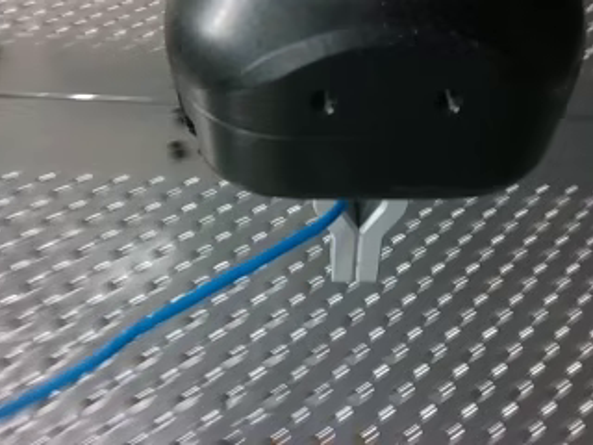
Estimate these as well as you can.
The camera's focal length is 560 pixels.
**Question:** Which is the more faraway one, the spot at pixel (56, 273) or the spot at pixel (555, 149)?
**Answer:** the spot at pixel (555, 149)

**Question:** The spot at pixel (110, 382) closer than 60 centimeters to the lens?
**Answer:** yes

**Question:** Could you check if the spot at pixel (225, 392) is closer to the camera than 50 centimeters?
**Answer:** yes

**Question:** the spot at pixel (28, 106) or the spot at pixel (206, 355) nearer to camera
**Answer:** the spot at pixel (206, 355)

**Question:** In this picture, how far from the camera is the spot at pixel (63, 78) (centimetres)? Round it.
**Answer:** 38 centimeters

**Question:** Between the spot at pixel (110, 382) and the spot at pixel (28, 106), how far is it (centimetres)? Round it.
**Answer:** 20 centimeters

